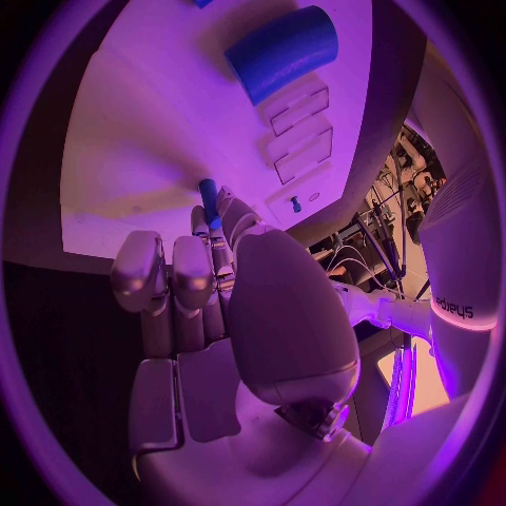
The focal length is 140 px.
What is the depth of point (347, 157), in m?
0.176
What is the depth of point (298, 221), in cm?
33.3
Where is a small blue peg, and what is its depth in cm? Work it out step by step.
Position in the image: (210, 196)
Opposite edges: (205, 179), (215, 226)
Size in the image = sqrt((215 - 205)^2 + (226 - 179)^2) = 48 px
Actual size ≈ 4.3 cm
Distance = focal length * actual size / size in the image = 140 * 4.3 / 48 = 12.5 cm
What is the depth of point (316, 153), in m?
0.130
